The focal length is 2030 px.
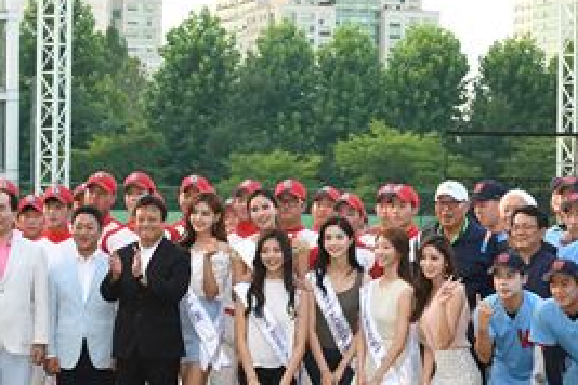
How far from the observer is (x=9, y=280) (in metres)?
11.3

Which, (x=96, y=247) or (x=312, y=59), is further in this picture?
(x=312, y=59)

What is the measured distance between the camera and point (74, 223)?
11582 mm

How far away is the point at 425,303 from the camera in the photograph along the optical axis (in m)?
11.0

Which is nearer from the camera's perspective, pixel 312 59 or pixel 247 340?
pixel 247 340

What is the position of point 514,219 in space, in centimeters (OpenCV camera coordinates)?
(124, 15, 1109)

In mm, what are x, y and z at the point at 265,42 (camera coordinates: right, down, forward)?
(-848, -5372, 72393)

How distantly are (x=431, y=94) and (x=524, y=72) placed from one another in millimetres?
3672

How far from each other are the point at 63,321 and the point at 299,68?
201 feet

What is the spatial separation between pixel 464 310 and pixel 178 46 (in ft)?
189

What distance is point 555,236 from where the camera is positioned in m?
11.8

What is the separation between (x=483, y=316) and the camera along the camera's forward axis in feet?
35.3

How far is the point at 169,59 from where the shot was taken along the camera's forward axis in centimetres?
6808

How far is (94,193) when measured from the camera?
12119 millimetres

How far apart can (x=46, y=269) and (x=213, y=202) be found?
1009 millimetres

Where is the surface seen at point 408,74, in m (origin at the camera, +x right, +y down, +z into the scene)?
(4.04, -4.00, 68.57)

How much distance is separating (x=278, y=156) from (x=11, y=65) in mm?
17393

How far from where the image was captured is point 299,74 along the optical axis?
2836 inches

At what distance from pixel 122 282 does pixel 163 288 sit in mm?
254

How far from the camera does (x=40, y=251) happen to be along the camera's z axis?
1143 cm
